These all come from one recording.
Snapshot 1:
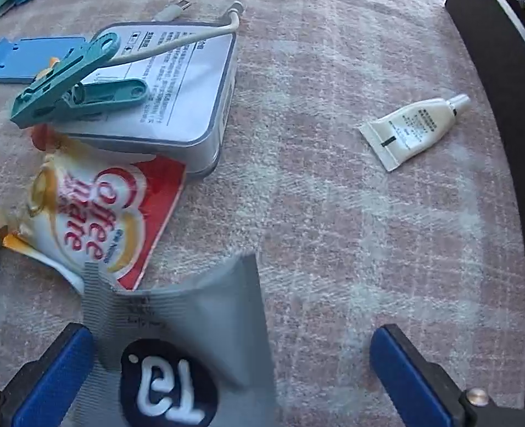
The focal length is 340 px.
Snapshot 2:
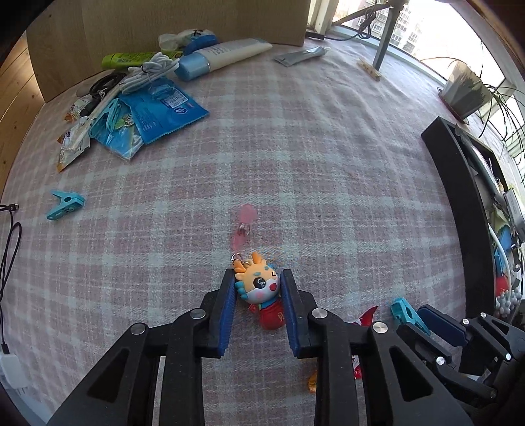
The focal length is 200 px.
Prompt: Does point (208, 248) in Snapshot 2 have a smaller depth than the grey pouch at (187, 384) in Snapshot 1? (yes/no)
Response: no

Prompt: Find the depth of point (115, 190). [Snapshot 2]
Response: roughly 13.0 cm

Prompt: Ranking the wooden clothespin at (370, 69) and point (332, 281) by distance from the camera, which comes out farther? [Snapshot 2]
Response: the wooden clothespin at (370, 69)

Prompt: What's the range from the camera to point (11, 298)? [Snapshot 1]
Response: roughly 11.6 cm

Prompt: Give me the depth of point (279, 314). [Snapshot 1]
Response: roughly 12.4 cm

